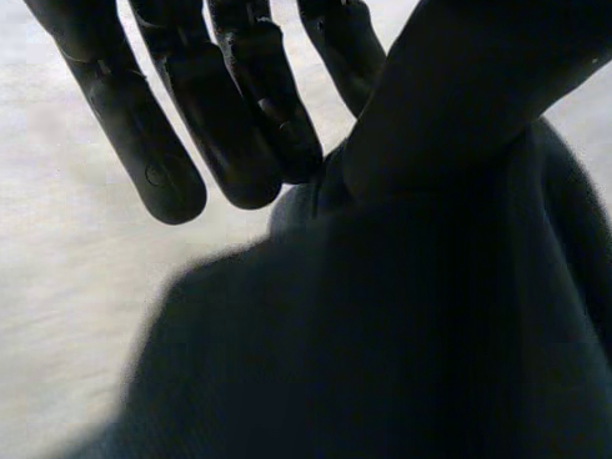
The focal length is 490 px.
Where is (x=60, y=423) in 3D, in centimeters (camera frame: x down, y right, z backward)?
(19.6, -24.8, -50.1)

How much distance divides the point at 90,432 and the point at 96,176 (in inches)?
12.11

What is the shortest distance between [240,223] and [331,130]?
8.08 inches

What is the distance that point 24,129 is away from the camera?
0.648 m

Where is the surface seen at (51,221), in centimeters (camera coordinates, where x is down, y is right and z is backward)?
(-1.0, -31.0, -59.6)

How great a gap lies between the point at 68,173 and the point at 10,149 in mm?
85

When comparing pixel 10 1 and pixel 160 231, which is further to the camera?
pixel 10 1

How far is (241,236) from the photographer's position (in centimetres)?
62.2

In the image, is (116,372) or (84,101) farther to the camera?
(84,101)

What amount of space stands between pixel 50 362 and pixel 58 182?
0.744 ft

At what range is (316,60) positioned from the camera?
0.778 metres

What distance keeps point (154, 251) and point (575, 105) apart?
28.09 inches

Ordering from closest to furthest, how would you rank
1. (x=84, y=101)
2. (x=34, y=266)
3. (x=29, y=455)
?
(x=29, y=455) < (x=34, y=266) < (x=84, y=101)

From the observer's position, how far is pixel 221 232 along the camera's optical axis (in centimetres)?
62.0

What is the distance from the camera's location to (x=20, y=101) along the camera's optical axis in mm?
667

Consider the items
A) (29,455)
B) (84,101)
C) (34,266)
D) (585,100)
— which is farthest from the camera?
(585,100)

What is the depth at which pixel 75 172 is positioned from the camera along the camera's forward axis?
0.630 meters

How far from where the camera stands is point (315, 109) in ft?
2.405

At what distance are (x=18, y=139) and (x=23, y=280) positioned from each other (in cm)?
20.3

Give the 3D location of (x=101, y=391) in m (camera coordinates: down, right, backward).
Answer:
(0.169, -0.214, -0.520)

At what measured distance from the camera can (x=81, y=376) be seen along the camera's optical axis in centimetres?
52.4

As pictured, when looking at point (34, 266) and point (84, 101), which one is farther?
point (84, 101)

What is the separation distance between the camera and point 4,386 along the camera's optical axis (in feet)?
1.671
